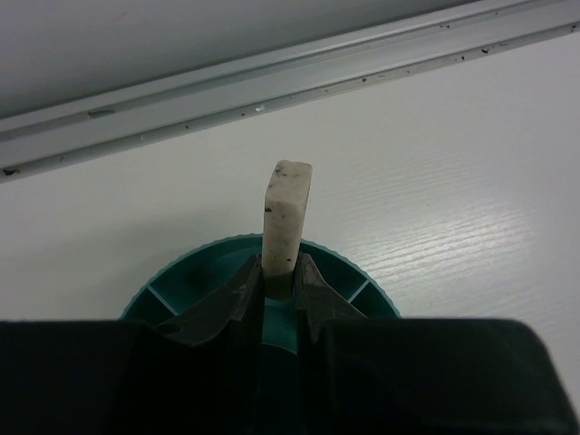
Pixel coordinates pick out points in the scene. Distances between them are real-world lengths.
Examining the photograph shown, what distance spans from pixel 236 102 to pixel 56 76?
0.472 feet

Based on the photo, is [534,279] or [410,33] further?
[410,33]

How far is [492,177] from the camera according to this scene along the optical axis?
0.883 feet

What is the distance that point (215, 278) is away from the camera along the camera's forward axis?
19.5 cm

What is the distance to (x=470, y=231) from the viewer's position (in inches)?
10.41

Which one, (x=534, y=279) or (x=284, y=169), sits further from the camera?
(x=534, y=279)

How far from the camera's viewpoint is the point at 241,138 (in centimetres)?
27.1

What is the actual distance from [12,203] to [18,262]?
0.148ft

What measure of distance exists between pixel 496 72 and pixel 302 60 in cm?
15.6

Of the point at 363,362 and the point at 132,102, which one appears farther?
the point at 132,102

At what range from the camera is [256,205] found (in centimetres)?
26.5

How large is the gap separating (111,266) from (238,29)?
211mm

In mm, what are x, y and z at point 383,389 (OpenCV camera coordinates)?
(8, 14, 30)

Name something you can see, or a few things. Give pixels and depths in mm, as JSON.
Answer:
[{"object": "white eraser", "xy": [287, 204], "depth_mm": 102}]

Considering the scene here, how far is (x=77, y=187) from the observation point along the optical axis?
0.266m

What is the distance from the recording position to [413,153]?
27.1 cm

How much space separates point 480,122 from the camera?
0.274m

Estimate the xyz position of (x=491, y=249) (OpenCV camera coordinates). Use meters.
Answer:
(0.149, 0.021, 0.263)
